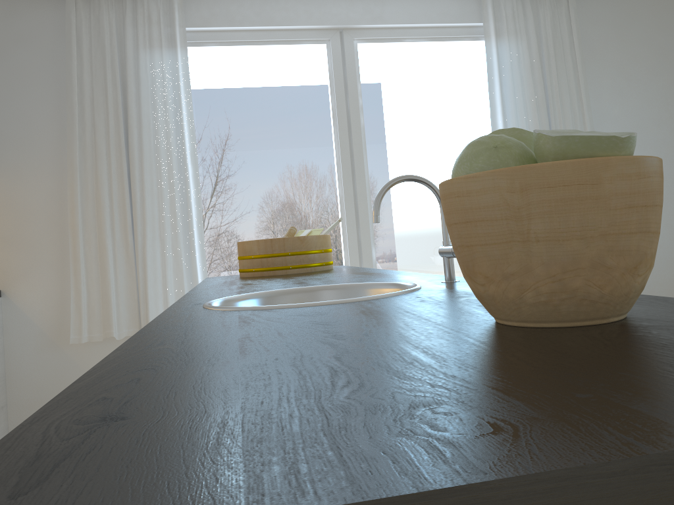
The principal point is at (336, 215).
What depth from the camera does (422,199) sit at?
3892 mm

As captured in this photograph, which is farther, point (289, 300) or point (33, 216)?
point (33, 216)

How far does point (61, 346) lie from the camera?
336 cm

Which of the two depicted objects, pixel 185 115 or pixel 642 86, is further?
pixel 642 86

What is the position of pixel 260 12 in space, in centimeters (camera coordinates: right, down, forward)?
(-49, -129, 369)

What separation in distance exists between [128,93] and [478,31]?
234cm

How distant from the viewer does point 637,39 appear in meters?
4.15

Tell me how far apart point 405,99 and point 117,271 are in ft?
6.96

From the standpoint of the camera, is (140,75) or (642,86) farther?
(642,86)

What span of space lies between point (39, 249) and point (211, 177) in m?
1.07

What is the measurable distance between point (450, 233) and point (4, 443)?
1.32 feet

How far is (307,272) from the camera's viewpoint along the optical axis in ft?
7.10

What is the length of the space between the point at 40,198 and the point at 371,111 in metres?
2.10

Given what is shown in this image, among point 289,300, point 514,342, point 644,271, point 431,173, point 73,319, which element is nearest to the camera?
point 514,342

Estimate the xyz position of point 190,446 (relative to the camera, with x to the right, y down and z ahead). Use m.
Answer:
(-0.07, 0.11, 0.27)

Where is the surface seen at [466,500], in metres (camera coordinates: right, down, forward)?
(0.05, 0.10, 0.20)

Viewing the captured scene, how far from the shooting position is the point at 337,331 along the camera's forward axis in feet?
1.96

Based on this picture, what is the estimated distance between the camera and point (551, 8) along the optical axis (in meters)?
3.98

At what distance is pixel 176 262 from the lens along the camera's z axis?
340 centimetres

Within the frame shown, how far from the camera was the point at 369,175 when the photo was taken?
12.6 feet

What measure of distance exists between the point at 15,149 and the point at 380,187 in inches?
87.3

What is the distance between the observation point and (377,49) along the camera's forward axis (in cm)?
390

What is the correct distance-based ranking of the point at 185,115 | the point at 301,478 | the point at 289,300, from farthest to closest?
the point at 185,115 → the point at 289,300 → the point at 301,478
